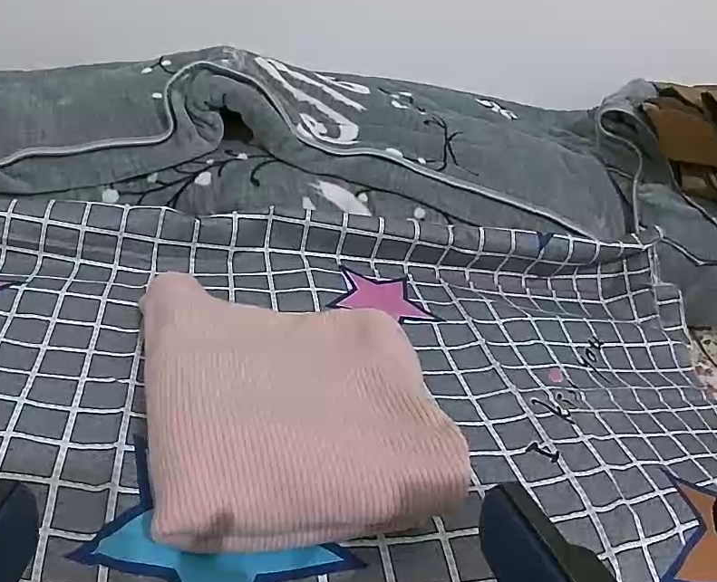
(1) How far from the camera would you say the spot at [132, 427] is? Roughly is fine.
Solution: 37 cm
(2) Checking: how far is the spot at [217, 122] from my camera right now? Roughly is fine.
Solution: 63 cm
(3) How far does the spot at [167, 150] lie from the point of view of this shot? Roughly is fine.
Solution: 61 cm
(4) Compared with the spot at [472, 500], is the spot at [503, 444] farther from the camera?
Solution: yes
